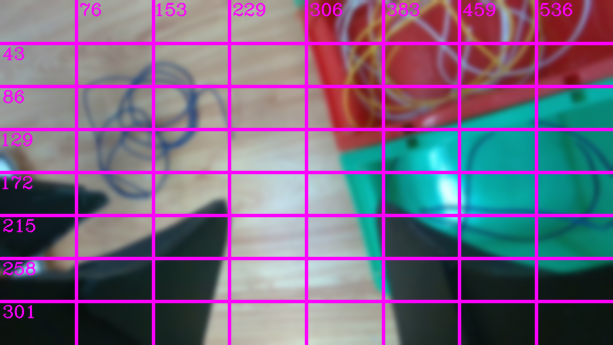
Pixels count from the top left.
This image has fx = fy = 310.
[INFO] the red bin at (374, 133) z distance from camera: 20.9 cm.
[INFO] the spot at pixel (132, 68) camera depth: 34.4 cm.
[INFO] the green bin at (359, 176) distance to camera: 24.2 cm.
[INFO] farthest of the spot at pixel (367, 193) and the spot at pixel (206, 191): The spot at pixel (206, 191).
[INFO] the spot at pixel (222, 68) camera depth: 31.3 cm.
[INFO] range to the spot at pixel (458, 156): 25.7 cm.
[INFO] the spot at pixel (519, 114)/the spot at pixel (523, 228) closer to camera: The spot at pixel (519, 114).
